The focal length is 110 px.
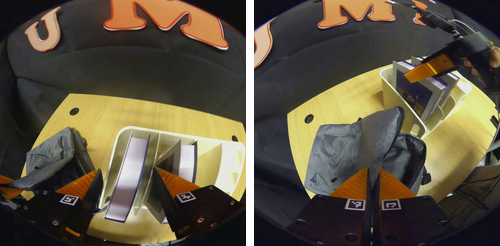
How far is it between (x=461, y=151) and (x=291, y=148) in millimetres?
757

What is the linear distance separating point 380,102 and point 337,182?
1.350 ft

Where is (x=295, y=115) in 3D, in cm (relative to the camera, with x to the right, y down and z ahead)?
(-44.7, -5.2, 49.3)

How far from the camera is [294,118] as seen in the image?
483 mm

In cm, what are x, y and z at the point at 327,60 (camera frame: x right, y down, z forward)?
(-22.6, -33.3, 39.9)

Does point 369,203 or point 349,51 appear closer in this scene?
point 369,203

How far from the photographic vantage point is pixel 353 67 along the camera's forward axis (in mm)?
530

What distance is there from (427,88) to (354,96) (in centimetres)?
37.8

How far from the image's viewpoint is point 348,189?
0.08 metres

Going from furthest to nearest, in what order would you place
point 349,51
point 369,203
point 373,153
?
1. point 349,51
2. point 373,153
3. point 369,203

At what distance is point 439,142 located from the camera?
38.0cm

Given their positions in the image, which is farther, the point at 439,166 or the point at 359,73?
the point at 359,73

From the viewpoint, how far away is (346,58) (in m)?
0.45

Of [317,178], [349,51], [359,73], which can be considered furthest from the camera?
[359,73]

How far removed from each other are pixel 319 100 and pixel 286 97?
19.2cm

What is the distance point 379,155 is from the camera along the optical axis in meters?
0.13

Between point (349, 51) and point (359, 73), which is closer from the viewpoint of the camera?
point (349, 51)

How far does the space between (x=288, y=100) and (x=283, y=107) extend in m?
0.07

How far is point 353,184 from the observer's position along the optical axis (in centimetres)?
9.2

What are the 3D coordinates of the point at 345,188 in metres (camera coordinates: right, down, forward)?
(-0.028, 0.070, 0.084)

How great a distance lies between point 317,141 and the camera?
375 millimetres

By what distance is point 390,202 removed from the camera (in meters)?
0.06

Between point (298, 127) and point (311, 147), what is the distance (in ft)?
0.50
